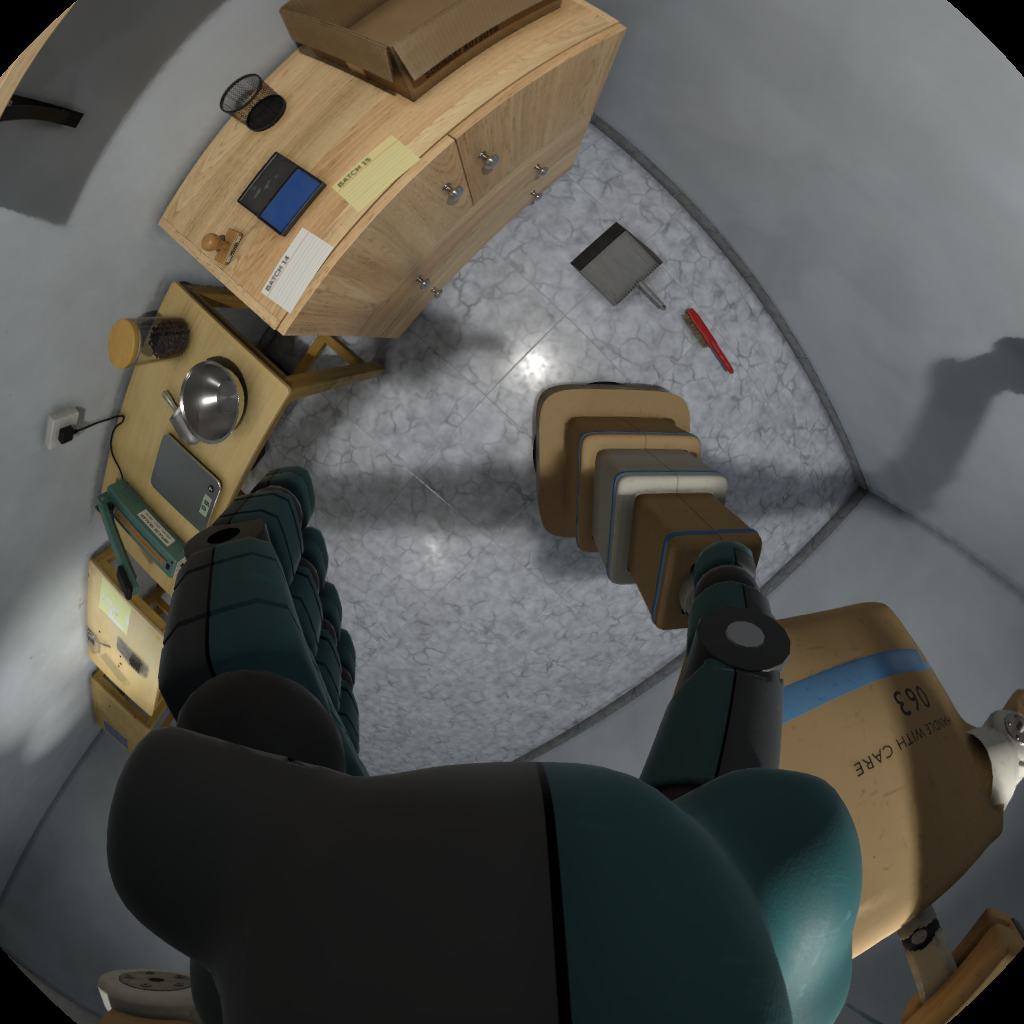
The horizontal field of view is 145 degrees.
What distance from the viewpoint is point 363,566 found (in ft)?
5.427

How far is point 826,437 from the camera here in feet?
4.662

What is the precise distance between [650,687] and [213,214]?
2375 mm

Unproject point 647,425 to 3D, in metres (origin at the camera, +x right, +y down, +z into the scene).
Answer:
(0.383, -0.244, 1.084)

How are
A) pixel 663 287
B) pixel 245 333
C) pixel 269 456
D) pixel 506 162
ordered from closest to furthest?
1. pixel 506 162
2. pixel 245 333
3. pixel 663 287
4. pixel 269 456

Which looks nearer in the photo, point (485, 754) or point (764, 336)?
point (764, 336)

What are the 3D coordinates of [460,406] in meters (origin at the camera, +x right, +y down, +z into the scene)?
(-0.183, -0.375, 1.398)

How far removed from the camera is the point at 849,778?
0.192 m

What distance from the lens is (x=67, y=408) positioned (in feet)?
1.623

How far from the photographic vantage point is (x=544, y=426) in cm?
123.0

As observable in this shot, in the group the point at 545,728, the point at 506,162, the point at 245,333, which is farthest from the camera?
the point at 545,728

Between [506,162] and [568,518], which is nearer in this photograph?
[506,162]

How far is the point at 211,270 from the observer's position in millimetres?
484

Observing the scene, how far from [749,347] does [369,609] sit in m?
1.962

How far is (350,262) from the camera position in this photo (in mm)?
541

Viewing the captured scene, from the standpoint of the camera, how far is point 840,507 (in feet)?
5.101

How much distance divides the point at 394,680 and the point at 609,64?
245.3 cm

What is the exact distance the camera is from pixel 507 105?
415 mm

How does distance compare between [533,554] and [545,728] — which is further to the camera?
[545,728]

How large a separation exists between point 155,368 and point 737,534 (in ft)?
4.188

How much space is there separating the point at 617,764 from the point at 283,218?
226.1 cm

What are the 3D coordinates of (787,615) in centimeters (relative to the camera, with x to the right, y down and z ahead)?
(124.2, 46.7, 149.3)

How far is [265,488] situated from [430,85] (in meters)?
0.704
